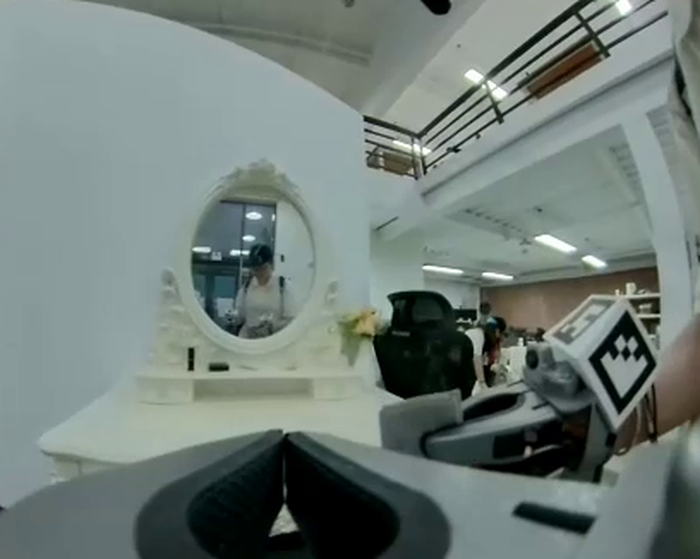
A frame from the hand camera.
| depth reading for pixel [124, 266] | 0.65 m |
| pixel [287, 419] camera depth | 0.60 m |
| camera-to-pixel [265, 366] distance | 0.80 m |
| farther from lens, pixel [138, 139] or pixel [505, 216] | pixel [505, 216] |
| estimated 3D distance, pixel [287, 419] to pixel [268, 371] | 0.22 m |
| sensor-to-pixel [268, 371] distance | 0.78 m |
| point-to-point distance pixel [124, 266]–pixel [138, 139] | 0.51 m |
